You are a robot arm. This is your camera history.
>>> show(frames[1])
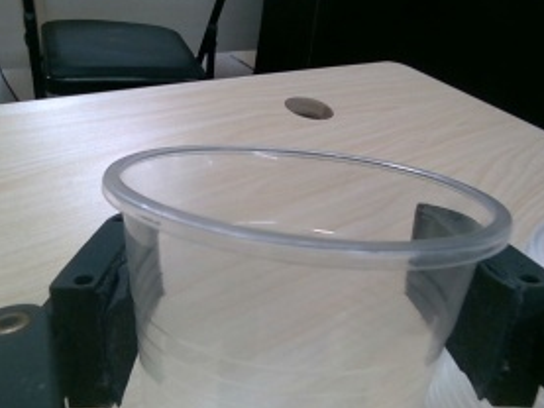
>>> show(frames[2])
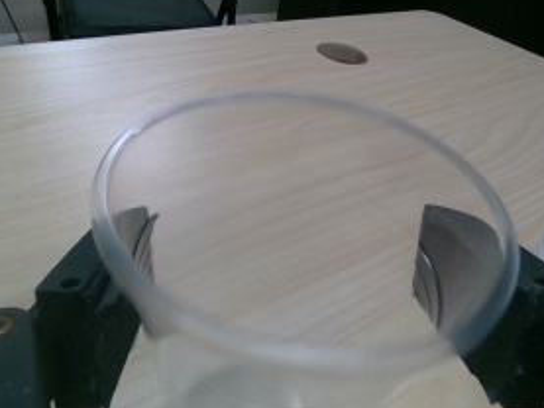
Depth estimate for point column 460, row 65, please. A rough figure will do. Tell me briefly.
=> Approximately 0.44 metres.
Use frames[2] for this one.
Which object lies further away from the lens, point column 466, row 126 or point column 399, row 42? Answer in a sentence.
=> That would be point column 399, row 42.
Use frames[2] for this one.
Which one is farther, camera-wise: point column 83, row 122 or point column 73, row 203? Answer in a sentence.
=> Point column 83, row 122 is further away.
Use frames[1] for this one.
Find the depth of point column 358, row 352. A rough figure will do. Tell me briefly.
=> Approximately 0.06 metres.
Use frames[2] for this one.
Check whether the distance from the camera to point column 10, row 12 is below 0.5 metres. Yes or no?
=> No
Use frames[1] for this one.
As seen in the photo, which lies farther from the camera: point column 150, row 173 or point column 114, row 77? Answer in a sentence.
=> It would be point column 114, row 77.
